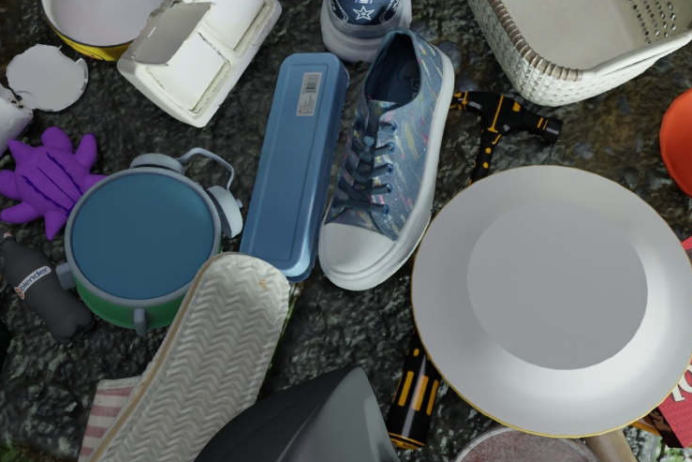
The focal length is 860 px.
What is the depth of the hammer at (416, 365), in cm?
73.7
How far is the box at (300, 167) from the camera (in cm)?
76.6
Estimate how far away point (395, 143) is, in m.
0.69
